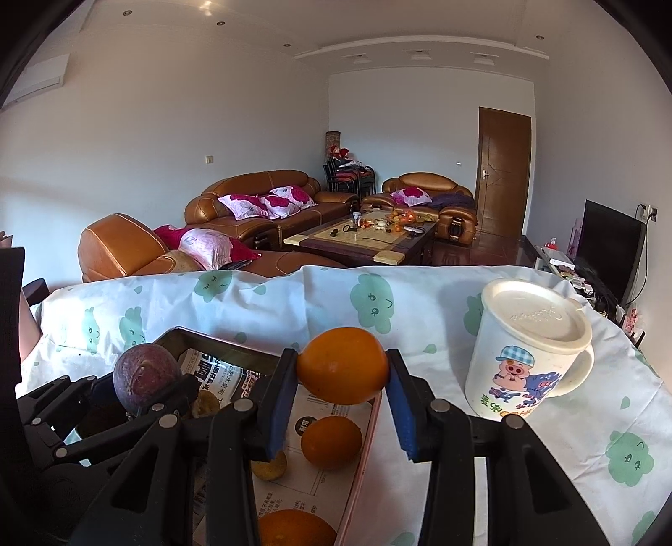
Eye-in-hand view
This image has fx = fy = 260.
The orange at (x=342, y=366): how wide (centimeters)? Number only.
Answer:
3.6
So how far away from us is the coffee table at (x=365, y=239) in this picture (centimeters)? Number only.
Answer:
164.4
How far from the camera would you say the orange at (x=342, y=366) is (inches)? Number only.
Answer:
3.9
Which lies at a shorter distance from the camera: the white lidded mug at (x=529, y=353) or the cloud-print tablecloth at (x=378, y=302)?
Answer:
white lidded mug
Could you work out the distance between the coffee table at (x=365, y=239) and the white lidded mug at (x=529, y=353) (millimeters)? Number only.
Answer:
1562
